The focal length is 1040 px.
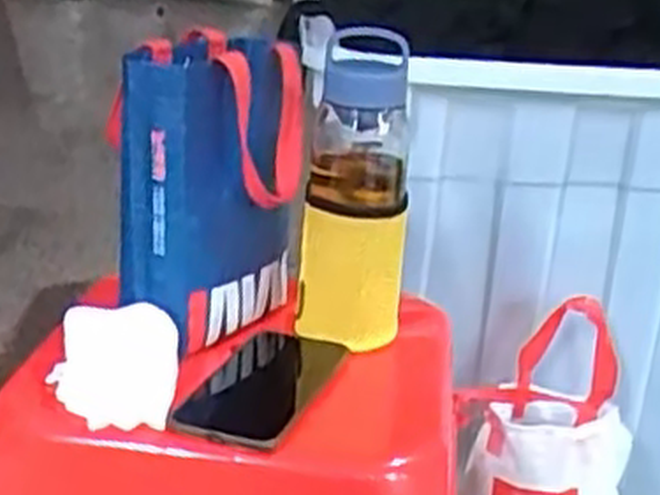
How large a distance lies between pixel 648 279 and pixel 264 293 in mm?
610

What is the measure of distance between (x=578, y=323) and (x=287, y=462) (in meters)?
0.565

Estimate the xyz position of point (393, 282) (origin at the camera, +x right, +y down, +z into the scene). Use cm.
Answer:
(4.5, 2.5, 74.4)

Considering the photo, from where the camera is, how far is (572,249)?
4.024 ft

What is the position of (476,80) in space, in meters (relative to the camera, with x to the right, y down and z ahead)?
(0.147, -0.168, 1.048)

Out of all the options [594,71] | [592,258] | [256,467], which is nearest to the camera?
[256,467]

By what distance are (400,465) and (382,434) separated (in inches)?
1.62

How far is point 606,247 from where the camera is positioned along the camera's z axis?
121.8 cm

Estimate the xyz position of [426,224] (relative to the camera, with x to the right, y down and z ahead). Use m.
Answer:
(0.115, -0.027, 1.233)

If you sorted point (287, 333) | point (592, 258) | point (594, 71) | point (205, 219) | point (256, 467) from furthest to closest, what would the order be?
point (592, 258), point (594, 71), point (287, 333), point (205, 219), point (256, 467)

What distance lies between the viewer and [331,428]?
692 millimetres

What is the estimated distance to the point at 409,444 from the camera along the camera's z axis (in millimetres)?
660

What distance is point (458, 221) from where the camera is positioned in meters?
1.214

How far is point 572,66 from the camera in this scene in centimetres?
103.9

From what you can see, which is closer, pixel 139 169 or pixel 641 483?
pixel 139 169

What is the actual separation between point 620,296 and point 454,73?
1.255 ft

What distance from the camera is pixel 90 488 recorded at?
65.1 centimetres

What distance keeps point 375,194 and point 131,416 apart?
0.240m

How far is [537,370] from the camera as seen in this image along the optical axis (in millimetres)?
1177

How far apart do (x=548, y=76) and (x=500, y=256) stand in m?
0.268

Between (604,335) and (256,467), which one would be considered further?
(604,335)

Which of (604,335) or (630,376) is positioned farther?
(630,376)

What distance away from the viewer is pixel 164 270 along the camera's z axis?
715mm
